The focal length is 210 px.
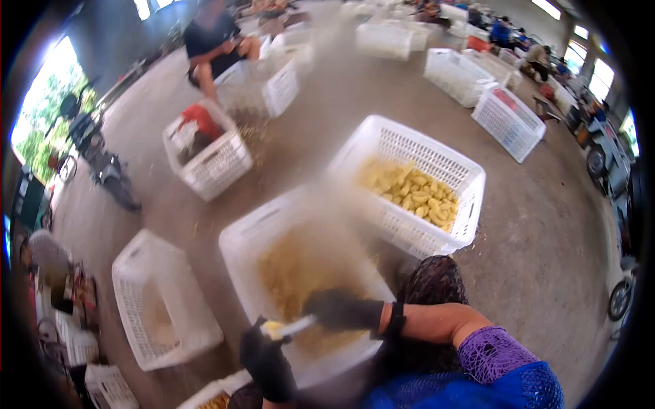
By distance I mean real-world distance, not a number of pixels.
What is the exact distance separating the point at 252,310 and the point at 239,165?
716 mm

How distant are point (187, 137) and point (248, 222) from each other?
0.860 meters

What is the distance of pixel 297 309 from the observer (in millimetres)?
718

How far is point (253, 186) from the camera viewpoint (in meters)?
1.064

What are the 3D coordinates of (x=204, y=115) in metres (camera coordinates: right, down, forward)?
(-0.723, -0.560, 1.022)

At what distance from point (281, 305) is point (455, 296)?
0.605 m

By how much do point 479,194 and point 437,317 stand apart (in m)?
0.519

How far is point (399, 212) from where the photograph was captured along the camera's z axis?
662mm

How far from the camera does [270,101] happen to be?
43.80 inches

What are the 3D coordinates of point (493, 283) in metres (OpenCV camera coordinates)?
(0.760, 0.335, 0.666)

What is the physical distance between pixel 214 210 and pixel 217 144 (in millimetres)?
329

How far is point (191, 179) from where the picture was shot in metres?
0.806

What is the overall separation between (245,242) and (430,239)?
0.615m

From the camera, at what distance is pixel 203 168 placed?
823mm

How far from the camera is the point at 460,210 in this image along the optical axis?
2.323 ft

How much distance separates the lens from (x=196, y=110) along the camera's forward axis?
98.4cm

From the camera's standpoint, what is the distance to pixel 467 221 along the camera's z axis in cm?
59.0

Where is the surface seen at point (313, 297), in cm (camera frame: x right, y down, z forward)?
(-4.1, 32.8, 73.1)
